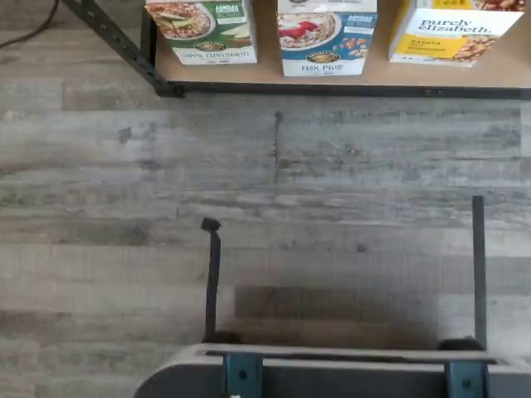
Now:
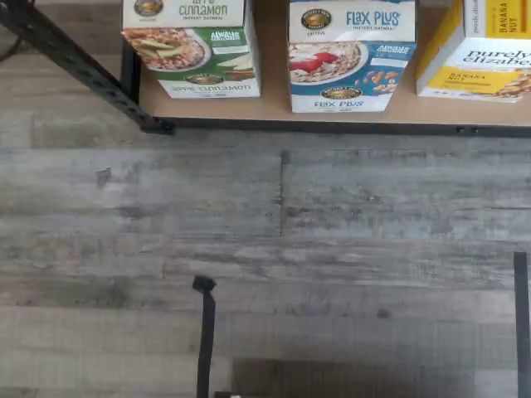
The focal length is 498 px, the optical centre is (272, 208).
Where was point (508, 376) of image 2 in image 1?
[466, 298]
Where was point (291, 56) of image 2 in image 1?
[280, 25]
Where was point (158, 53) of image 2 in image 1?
[173, 23]
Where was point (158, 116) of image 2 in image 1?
[172, 80]
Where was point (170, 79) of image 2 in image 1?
[182, 46]
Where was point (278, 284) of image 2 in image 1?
[273, 225]
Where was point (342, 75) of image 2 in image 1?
[322, 42]
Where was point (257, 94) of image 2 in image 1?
[254, 61]
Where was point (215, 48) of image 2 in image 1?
[219, 19]
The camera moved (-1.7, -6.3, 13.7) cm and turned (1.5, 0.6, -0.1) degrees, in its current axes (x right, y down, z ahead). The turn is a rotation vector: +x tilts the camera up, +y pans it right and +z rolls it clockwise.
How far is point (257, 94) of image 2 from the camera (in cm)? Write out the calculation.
Match in image 1: (254, 61)
Lens distortion: small
Without the rotation = (254, 61) rotated by (-1.5, -0.6, 0.1) degrees = (249, 75)
Shift in y = 75 − 94 = -19 px
Pixels from centre = 75 − 208 = -133 px
Depth = (focal length × move down − pixels from centre × move ahead) ÷ shift = (498 × (-6.3) − (-133) × 13.7) ÷ (-19) = (-3137.4 − (-1822.1)) ÷ (-19) = -1315.3 ÷ (-19) = 69.2 cm
